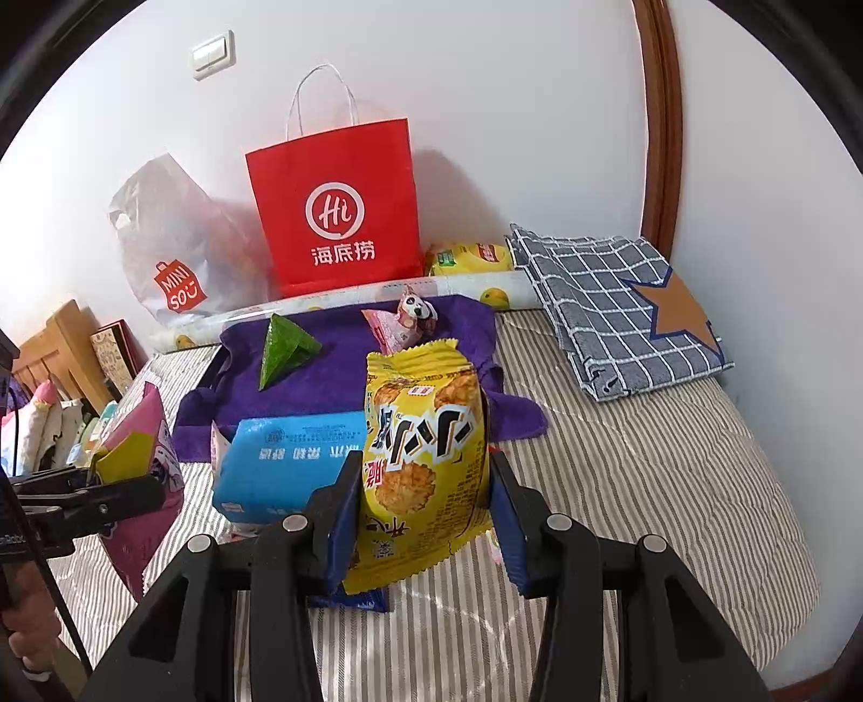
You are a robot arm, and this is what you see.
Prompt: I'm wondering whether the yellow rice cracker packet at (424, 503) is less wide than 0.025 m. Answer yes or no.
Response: no

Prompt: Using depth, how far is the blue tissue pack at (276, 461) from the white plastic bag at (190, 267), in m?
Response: They're about 0.378 m apart.

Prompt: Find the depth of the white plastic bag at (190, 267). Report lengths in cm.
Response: It's roughly 38.9 cm from the lens.

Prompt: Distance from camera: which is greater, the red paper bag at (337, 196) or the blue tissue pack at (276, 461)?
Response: The red paper bag is further.

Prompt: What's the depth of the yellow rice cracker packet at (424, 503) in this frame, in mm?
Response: Around 89 mm.

